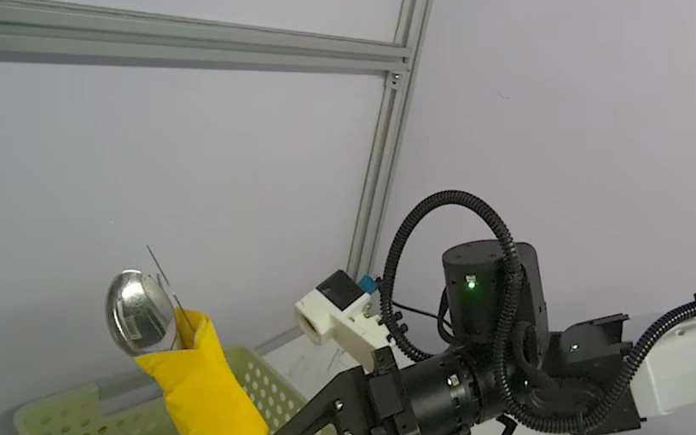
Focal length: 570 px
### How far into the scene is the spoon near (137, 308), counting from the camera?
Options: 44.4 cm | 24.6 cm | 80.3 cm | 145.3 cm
44.4 cm

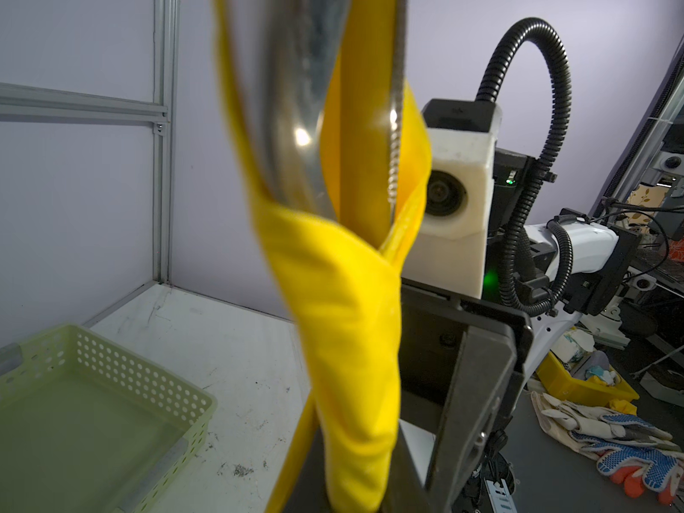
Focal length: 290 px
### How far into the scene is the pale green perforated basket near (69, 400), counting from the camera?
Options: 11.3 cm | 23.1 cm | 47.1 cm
47.1 cm

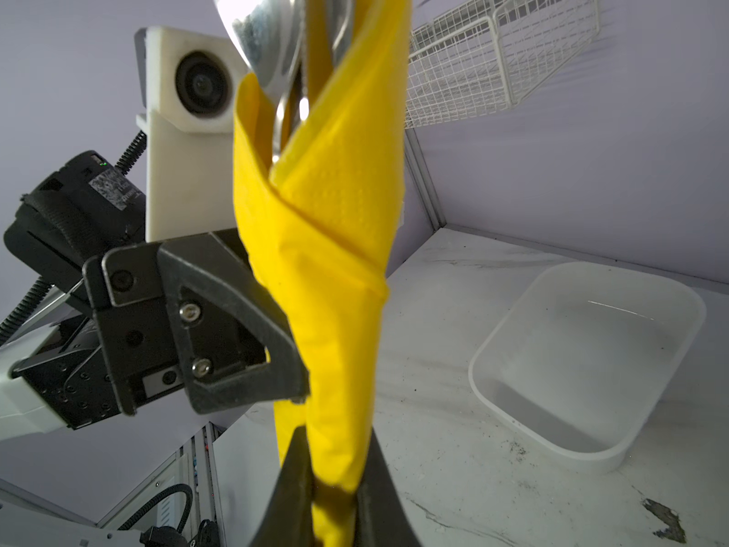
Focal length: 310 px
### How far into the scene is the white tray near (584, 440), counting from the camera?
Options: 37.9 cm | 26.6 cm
37.9 cm

